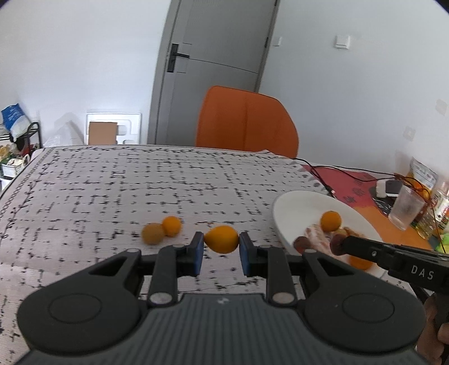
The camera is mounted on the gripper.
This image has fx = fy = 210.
**If the brown kiwi is going to bump into the yellow-orange fruit located at (222,239) by moving sideways, it has to move which way in the picture, left or right?**
right

**Which direction, right or left, would a camera pan that heads toward the brown kiwi?**
left

**To move the white plate located at (297,205) closer to the middle of the picture, which way would it have to go, right or left?**
left

